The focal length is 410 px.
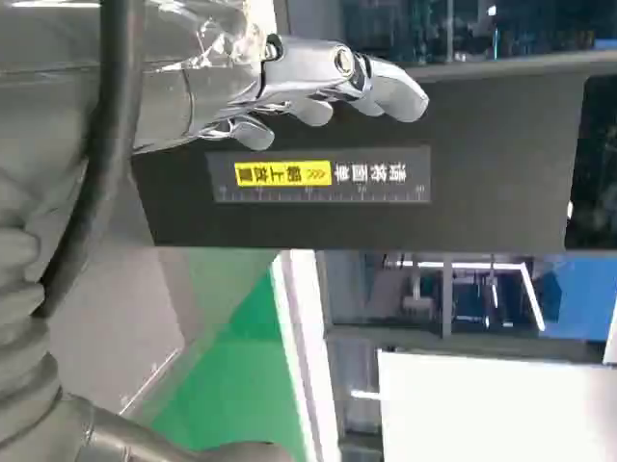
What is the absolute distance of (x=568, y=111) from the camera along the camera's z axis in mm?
295

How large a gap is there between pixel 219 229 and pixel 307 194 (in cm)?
10.8

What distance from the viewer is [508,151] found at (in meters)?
0.318

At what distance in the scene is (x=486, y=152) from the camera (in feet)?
1.063

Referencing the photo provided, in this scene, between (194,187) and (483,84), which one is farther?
(194,187)

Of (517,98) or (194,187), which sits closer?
(517,98)

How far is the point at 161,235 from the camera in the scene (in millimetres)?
464

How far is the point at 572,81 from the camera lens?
288 mm

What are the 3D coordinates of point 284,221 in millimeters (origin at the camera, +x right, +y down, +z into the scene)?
(-23, -9, 407)

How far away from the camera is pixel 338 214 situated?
0.385 metres

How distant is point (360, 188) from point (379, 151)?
37 millimetres

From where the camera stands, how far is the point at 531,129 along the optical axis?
1.008ft

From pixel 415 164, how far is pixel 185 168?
8.93 inches

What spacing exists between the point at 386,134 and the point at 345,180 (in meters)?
0.055

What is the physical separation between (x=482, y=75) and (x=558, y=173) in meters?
0.097

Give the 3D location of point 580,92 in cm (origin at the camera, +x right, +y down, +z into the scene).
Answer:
(19.7, -10.0, 28.8)

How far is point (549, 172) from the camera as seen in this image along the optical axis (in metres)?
0.314

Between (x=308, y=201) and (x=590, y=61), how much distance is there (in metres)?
0.246

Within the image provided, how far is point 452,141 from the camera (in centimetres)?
33.0

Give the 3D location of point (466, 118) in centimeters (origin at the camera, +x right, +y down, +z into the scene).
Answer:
(12.4, -8.9, 32.0)
